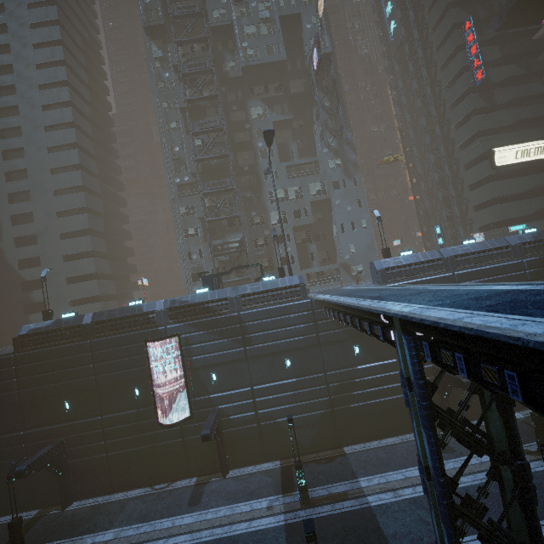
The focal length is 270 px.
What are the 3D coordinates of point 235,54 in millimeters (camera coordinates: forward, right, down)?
(36625, -4864, -29243)

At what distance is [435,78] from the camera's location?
1618 inches

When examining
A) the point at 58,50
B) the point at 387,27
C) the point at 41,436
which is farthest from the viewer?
the point at 387,27

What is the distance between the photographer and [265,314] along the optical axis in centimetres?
2197

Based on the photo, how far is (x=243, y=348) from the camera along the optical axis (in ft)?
71.7

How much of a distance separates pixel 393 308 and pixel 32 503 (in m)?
30.5

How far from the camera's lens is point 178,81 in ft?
125

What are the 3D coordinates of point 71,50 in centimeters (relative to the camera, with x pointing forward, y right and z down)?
(3988, -2935, -3246)

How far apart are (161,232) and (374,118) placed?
58.6 metres

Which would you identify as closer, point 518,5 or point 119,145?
point 518,5

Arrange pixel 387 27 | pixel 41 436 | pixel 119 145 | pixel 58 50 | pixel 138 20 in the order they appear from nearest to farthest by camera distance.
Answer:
1. pixel 41 436
2. pixel 58 50
3. pixel 387 27
4. pixel 119 145
5. pixel 138 20

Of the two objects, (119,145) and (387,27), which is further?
(119,145)

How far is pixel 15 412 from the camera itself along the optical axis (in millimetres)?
21359

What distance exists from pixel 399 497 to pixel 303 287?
14440mm

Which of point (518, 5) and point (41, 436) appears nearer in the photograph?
point (41, 436)

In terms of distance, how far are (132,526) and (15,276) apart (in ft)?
113

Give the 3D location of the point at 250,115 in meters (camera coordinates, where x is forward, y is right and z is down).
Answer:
(37.72, -3.01, -21.75)

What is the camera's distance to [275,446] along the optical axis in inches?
849

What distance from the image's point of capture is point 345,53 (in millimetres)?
64812

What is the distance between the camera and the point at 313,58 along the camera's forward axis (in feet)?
113

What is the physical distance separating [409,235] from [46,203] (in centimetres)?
6764

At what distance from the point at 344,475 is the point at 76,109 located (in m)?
53.9

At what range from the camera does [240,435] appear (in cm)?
2136
